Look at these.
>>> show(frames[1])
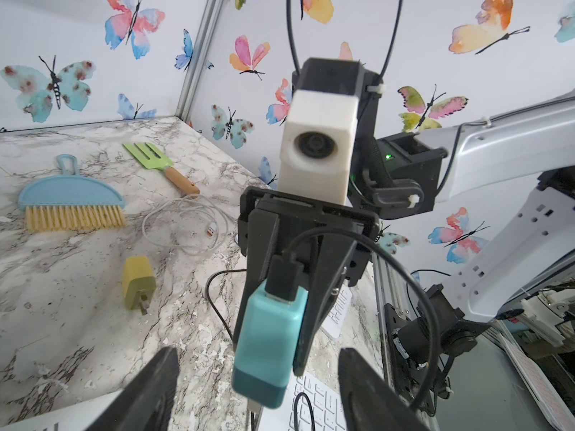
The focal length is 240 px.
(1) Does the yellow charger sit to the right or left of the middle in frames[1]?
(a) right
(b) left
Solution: b
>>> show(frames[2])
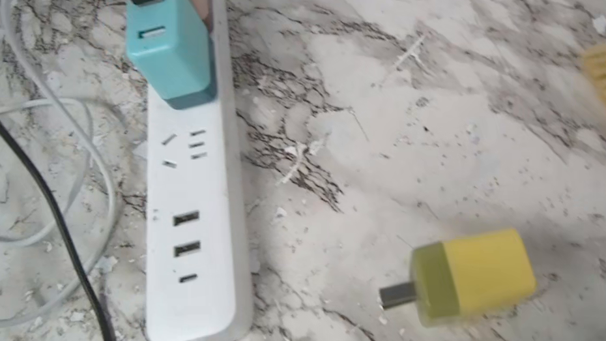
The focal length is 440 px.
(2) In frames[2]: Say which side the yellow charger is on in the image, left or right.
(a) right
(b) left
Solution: a
